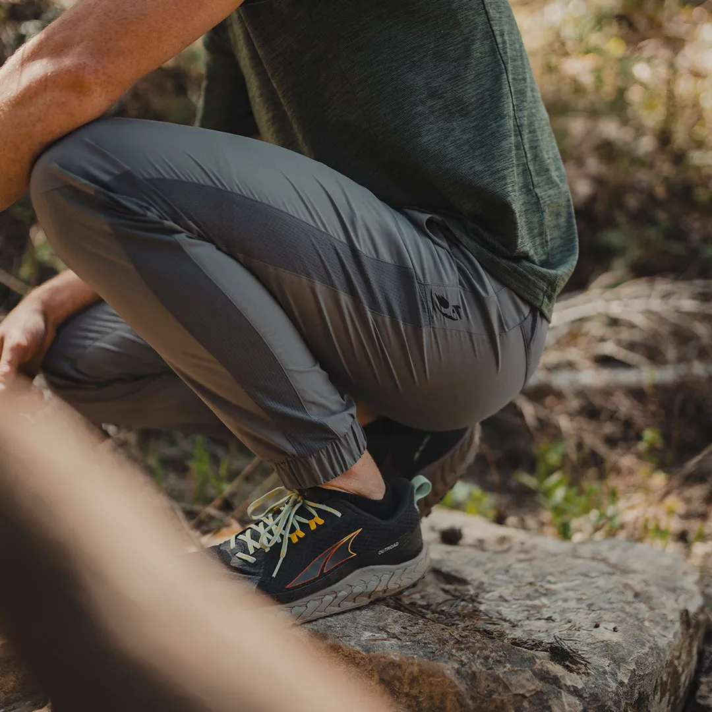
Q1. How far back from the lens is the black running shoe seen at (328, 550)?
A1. ~1.29 metres

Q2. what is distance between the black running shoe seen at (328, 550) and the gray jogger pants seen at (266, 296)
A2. ~0.30 metres

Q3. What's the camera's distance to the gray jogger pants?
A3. ~1.24 metres

